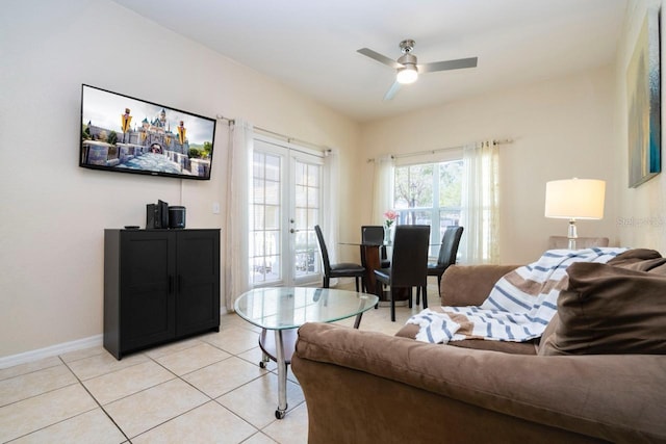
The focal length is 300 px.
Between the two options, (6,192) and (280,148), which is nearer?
(6,192)

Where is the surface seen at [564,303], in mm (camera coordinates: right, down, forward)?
(554, 194, 725)

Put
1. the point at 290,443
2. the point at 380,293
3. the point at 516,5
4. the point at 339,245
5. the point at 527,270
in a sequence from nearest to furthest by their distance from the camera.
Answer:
the point at 290,443
the point at 527,270
the point at 516,5
the point at 380,293
the point at 339,245

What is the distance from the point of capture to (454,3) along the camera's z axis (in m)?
2.49

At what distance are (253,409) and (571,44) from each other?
166 inches

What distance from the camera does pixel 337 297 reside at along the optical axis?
234 cm

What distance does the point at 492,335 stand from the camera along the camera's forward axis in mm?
1413

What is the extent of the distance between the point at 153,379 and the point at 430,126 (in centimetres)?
453

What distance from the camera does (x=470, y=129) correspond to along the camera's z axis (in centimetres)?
430

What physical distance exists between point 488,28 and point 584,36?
996mm

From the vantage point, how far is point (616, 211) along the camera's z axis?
3.28 meters

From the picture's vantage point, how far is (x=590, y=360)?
63 centimetres

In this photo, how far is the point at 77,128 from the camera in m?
2.35

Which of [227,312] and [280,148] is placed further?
[280,148]

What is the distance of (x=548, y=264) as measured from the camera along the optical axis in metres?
1.71

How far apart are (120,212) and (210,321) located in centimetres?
122

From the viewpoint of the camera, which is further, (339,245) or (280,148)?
(339,245)

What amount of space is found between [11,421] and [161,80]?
105 inches

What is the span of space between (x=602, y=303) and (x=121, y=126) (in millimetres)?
3071

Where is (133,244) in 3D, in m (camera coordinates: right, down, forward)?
(-1.49, 0.17, 2.26)

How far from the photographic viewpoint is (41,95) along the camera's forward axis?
219cm

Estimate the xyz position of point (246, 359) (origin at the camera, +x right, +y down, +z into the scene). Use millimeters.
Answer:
(-636, 1005, 2215)

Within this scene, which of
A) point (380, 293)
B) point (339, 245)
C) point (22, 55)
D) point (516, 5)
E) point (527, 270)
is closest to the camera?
point (527, 270)
